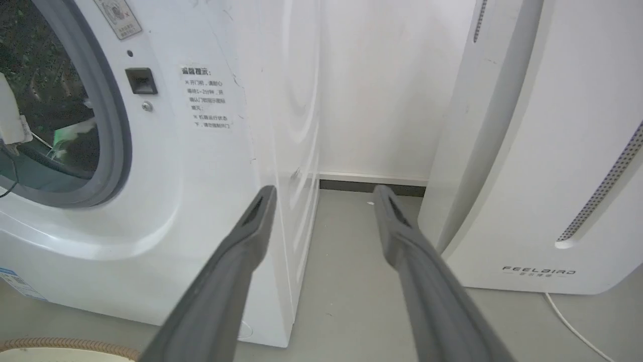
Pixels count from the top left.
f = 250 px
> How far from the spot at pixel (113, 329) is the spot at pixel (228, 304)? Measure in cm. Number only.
64.0
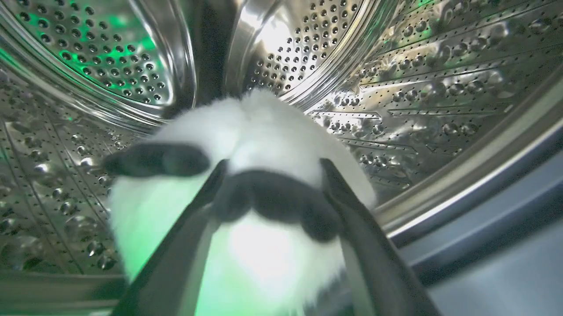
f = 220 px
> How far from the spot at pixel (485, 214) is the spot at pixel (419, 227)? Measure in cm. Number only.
3.5
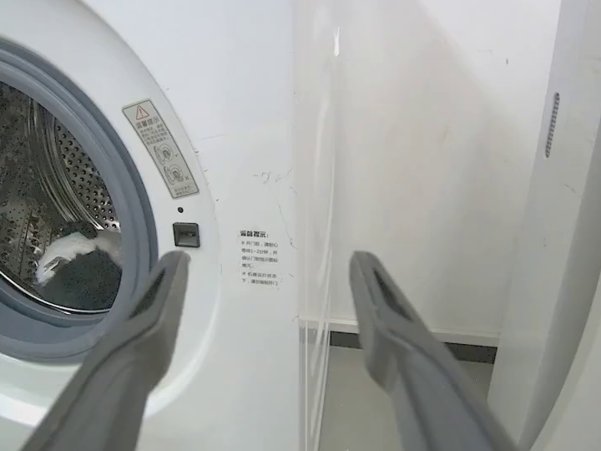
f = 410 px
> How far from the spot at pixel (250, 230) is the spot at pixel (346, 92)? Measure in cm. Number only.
54.4
